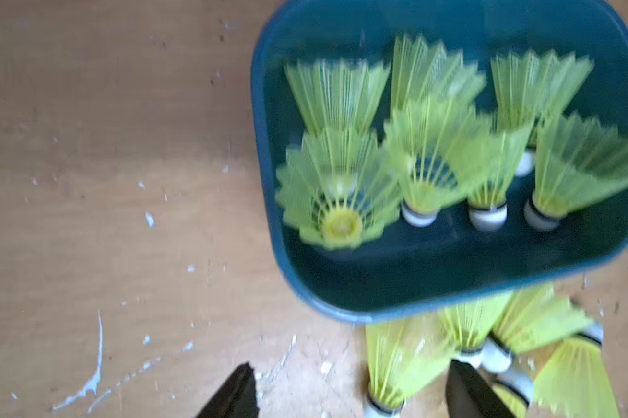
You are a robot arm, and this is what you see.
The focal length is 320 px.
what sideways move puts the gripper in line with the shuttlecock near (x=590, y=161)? 0.168 metres to the right.
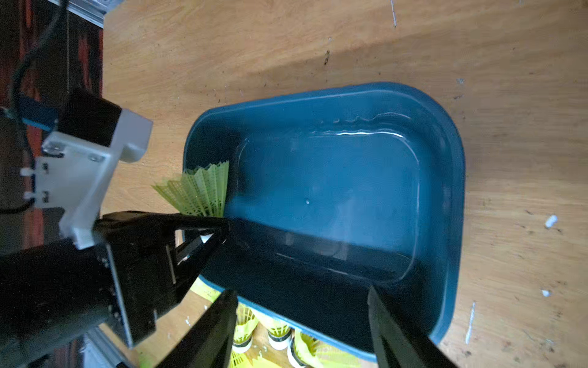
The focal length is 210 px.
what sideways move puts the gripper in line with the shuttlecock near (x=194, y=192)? 0.096 metres to the left.
